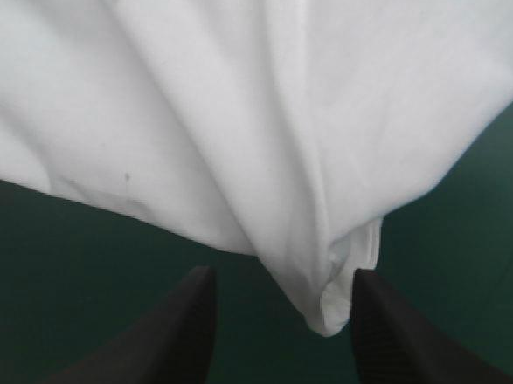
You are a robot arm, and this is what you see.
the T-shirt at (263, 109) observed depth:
0.155 metres.
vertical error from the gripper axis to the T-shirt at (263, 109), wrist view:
0.044 metres up.
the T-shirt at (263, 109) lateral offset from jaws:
0.007 metres to the left.
